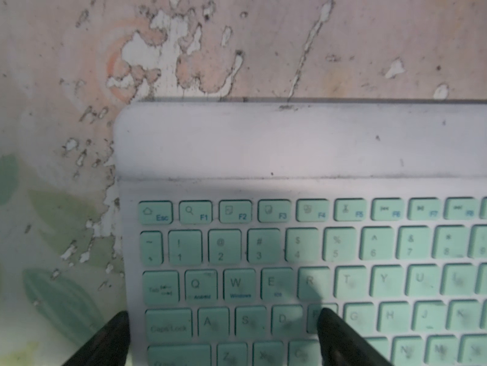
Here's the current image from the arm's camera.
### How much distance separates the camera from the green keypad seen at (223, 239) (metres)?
The depth is 0.085 m.

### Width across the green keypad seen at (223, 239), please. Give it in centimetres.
1.3 cm or so.

